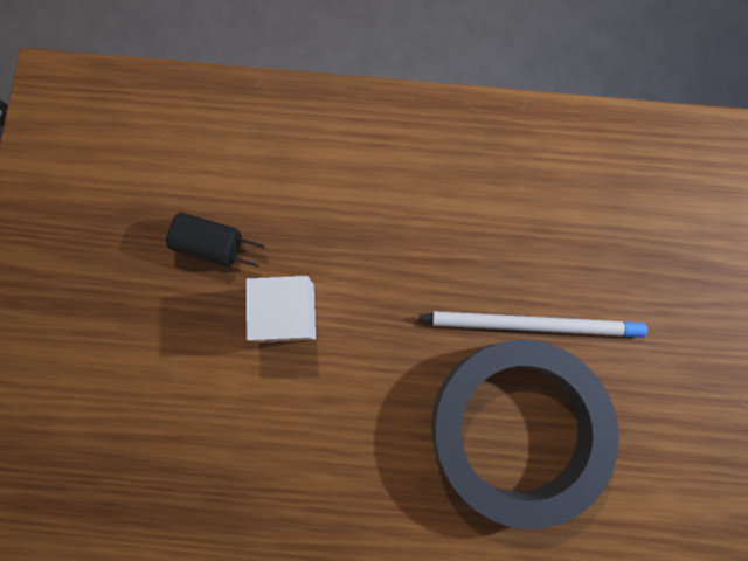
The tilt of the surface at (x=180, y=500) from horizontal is 0 deg.
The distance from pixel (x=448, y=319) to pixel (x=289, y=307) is 4 inches.
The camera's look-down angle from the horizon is 81 deg.
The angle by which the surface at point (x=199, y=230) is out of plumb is 88 deg.
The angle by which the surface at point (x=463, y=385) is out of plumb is 90 deg.
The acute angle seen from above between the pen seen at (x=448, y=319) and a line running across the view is 3 deg.
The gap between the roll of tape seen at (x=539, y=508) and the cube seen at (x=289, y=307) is 3 inches.
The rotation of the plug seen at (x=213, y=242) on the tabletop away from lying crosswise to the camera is 17 deg.
